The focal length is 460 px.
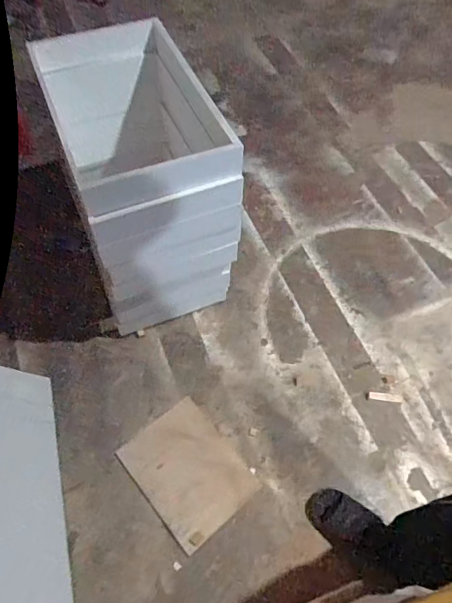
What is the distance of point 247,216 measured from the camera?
69.33 inches

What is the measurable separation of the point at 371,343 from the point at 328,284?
25.9 cm

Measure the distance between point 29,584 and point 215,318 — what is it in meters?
0.848

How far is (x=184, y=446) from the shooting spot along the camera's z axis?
127.8 cm

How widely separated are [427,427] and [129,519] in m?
0.844

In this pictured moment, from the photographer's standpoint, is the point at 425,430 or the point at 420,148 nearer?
the point at 425,430

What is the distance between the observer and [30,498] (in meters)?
1.149

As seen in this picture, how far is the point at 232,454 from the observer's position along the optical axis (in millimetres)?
1280

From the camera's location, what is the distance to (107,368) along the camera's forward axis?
56.12 inches

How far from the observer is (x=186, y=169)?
1.021m

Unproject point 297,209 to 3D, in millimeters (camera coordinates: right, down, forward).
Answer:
(281, -364, 1815)

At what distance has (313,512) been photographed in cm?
118.3

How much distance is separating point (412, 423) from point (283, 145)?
1.407 m

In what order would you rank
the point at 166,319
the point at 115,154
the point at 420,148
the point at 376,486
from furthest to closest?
the point at 420,148 → the point at 115,154 → the point at 166,319 → the point at 376,486

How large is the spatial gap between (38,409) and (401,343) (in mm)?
1096

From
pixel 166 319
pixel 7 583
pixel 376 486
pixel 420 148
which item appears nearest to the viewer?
pixel 7 583

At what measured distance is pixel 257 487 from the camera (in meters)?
1.228

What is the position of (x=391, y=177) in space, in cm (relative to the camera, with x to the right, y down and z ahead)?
(67.2, -50.6, 187.3)

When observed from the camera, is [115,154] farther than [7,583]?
Yes

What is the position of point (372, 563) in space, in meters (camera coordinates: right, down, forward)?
(0.351, 0.630, 1.106)

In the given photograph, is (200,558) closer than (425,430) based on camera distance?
Yes

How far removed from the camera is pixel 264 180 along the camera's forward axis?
1.943 metres

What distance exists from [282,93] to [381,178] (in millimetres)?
899
